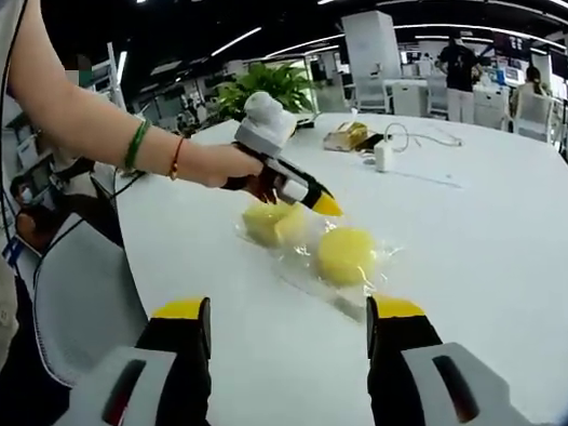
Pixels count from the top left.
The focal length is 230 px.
**Question:** Depth comparison between point 266,239 and point 346,146: which is farther?
**Answer:** point 346,146

**Question:** Depth comparison between point 326,124 and point 108,92: which is farther?
**Answer:** point 108,92

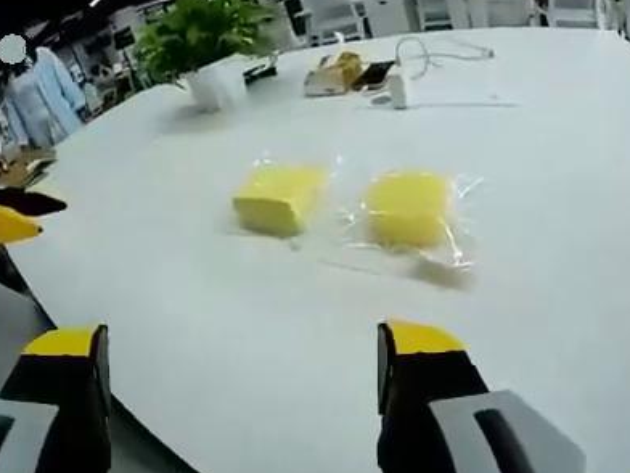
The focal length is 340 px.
**Question:** Depth comparison between point 219,55 and point 412,148: which is farther?
**Answer:** point 219,55

**Question:** Depth comparison between point 375,31 and point 372,282: which is farther?
**Answer:** point 375,31

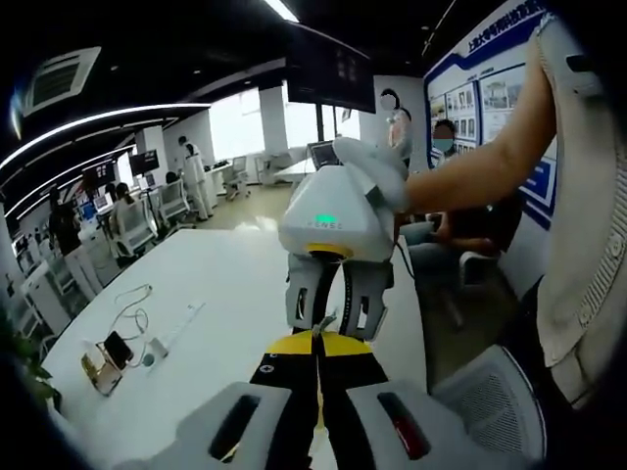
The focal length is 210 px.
**Question:** Depth comparison between point 228,290 and point 160,252: which is farther?
**Answer:** point 160,252

**Question:** Depth comparison between point 243,132 and point 260,206: which is farther?
**Answer:** point 243,132

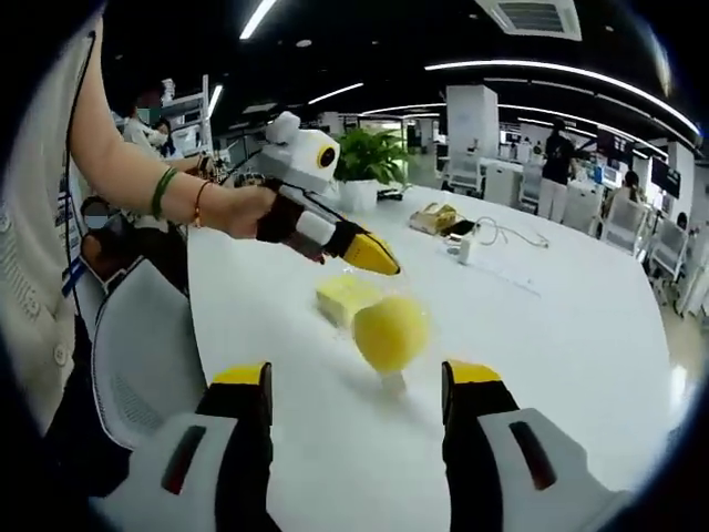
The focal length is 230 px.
**Question:** Depth comparison between point 555,255 and point 439,398: which is farther?
**Answer:** point 555,255

**Question:** Depth comparison between point 246,126 and point 438,321: which is farther?
**Answer:** point 246,126

